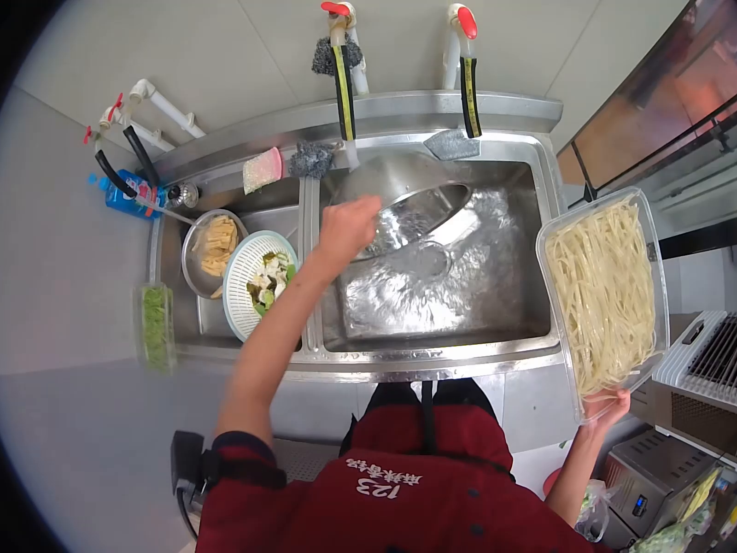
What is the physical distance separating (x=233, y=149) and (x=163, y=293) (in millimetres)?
437

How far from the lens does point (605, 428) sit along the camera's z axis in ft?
0.899

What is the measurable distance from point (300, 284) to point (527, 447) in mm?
1550

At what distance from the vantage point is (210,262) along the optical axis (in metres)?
0.780

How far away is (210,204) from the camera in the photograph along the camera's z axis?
0.779 meters

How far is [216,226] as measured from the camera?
31.66 inches

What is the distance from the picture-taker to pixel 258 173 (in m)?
0.627

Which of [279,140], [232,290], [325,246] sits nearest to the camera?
[325,246]

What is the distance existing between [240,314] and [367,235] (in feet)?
1.840

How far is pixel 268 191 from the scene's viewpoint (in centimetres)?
83.2

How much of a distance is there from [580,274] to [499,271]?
41.7 centimetres

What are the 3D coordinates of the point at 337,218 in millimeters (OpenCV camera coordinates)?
(-40, -72, 349)

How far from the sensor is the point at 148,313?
66.0 cm

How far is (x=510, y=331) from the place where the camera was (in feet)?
2.316

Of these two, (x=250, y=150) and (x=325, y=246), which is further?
(x=250, y=150)

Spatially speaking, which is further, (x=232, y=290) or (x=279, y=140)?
(x=232, y=290)

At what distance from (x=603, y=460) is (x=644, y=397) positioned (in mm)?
457

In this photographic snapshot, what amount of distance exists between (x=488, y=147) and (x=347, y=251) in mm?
491

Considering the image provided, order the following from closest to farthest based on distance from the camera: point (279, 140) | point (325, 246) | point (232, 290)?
point (325, 246), point (279, 140), point (232, 290)

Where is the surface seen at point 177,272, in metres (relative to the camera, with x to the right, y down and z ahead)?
(-0.654, -0.012, 0.800)

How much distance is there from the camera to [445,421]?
428 mm

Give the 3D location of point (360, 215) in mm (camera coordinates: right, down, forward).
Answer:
(-10, -75, 341)
